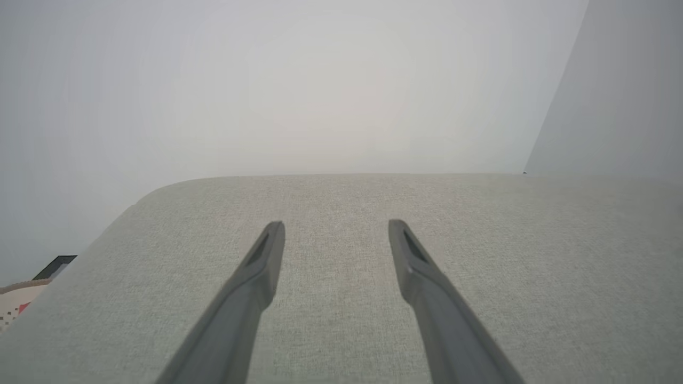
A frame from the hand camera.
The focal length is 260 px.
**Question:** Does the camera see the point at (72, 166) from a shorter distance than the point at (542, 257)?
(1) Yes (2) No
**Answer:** 2

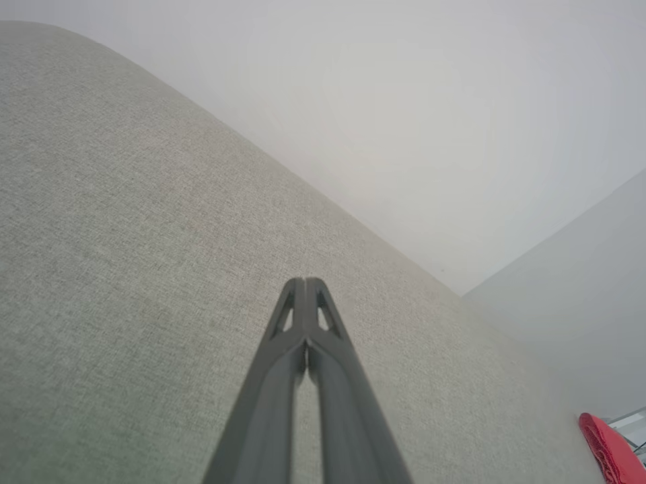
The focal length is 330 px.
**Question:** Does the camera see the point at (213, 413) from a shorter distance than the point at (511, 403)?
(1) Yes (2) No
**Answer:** 1

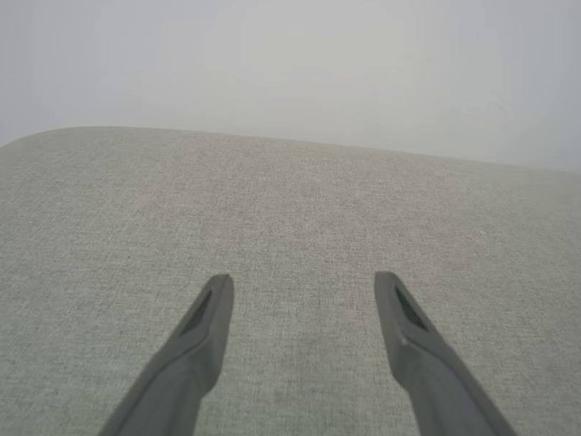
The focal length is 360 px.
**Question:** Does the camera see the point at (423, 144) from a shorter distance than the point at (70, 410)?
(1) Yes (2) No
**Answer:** 2

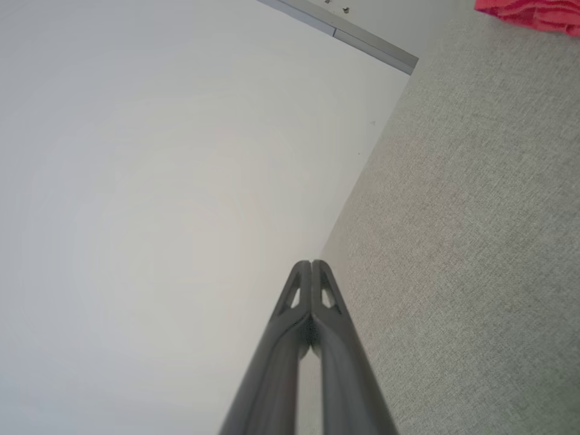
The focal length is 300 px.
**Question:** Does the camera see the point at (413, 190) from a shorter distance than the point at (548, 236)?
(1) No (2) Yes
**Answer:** 1

